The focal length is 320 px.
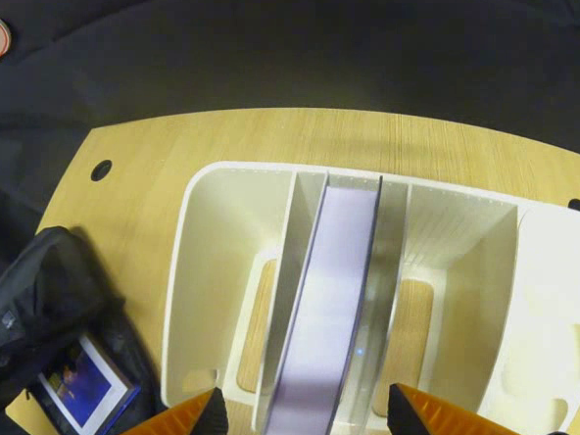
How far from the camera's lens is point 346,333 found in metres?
0.126

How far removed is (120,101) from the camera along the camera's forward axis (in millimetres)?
524

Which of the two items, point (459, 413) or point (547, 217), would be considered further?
point (547, 217)

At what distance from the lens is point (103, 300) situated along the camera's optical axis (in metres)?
0.386

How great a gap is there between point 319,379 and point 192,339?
183 mm

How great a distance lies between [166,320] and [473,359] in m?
0.249

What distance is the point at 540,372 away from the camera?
0.146m

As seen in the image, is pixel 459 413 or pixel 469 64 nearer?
pixel 459 413

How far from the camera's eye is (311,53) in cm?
36.2

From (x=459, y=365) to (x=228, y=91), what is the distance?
21.00 inches

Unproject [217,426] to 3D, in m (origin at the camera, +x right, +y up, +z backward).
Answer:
(-0.034, -0.105, -0.111)

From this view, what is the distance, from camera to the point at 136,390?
1.041 feet

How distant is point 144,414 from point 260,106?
0.575 metres

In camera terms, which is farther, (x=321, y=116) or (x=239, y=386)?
(x=321, y=116)

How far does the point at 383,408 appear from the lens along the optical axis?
27.0 cm

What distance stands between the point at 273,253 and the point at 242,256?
0.146 feet

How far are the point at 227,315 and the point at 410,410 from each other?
0.262 m

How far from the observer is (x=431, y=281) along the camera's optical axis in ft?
1.085

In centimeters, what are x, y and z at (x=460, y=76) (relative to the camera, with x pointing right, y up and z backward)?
(21.3, 21.7, -32.8)

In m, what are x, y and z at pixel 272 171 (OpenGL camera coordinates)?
(-0.013, 0.039, -0.234)

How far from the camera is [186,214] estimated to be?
24.3 cm

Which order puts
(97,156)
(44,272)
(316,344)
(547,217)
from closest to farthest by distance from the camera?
(316,344)
(547,217)
(44,272)
(97,156)

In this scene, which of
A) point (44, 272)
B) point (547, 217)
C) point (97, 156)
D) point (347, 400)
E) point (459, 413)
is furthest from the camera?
point (97, 156)
